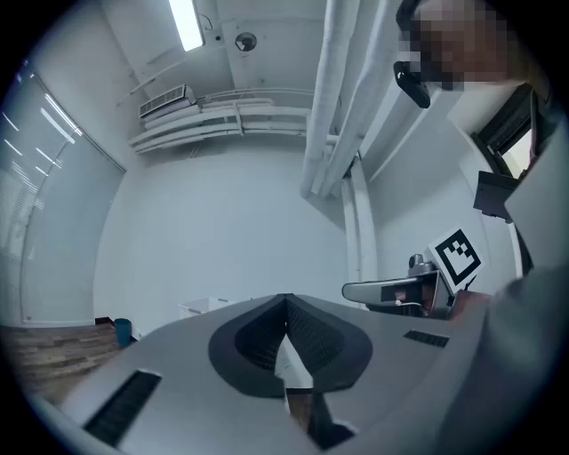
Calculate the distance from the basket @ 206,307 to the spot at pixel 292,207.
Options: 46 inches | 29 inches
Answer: 46 inches
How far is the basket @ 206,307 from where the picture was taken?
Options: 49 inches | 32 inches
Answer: 32 inches
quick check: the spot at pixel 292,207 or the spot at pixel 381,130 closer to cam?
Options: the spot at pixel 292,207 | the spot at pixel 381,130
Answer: the spot at pixel 381,130
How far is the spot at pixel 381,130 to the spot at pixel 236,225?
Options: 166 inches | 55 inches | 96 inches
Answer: 55 inches
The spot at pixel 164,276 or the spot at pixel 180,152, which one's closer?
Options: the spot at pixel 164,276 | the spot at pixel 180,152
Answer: the spot at pixel 164,276
